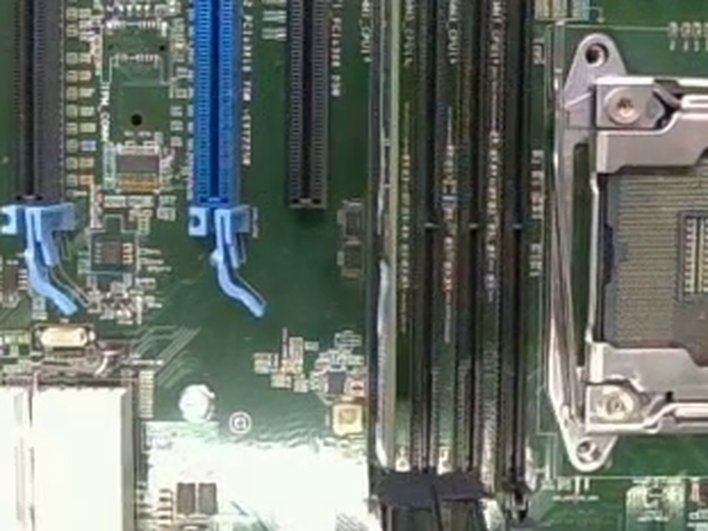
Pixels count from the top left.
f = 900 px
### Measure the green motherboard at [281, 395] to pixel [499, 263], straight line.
My estimate is 0.061 metres.

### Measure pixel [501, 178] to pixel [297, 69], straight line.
My estimate is 0.054 metres.

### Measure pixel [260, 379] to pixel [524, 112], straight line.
My estimate is 0.089 metres.

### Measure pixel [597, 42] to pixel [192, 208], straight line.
My estimate is 0.102 metres.

